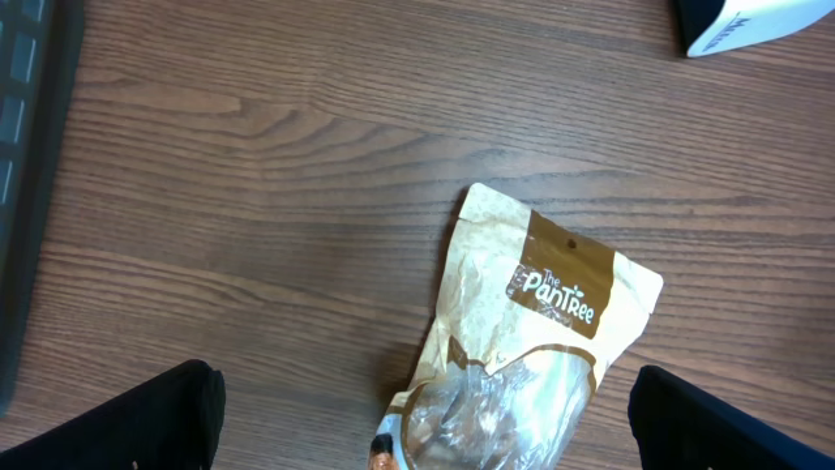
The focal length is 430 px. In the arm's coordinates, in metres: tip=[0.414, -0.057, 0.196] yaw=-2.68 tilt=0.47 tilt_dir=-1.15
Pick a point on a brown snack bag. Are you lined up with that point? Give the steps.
Brown snack bag: pixel (546, 298)
Where the gripper would land: (411, 289)
Offset right in the picture ~ 0.083 m
Offset up in the picture ~ -0.001 m
Picture right, in the arm's axes = (cos(yaw), sin(yaw)) = (cos(-2.68), sin(-2.68)) = (-0.895, -0.445)
Picture up, in the arm's axes = (-sin(yaw), cos(yaw)) = (0.445, -0.895)
Move = offset right * picture right + offset up * picture up = 0.083 * (-0.895, -0.445) + (-0.001) * (0.445, -0.895) = (-0.075, -0.036) m
Goal = tip + move = (0.414, -0.057) + (-0.075, -0.036) = (0.339, -0.093) m
Length of the move = sqrt((-0.075)**2 + (-0.036)**2) = 0.083 m
Lined up (within 0.02 m)? 0.083 >= 0.02, so no
